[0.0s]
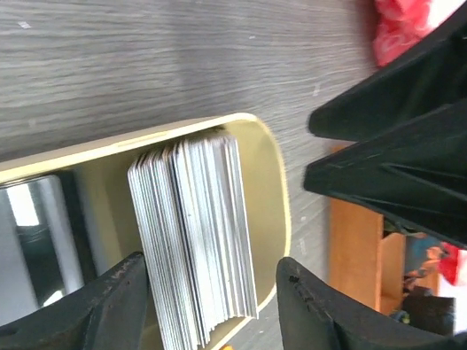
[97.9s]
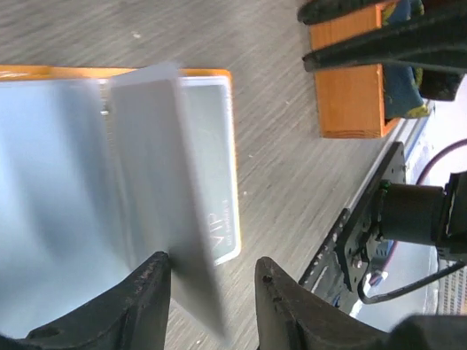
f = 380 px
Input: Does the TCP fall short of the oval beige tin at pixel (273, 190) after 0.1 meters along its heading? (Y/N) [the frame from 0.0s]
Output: N.
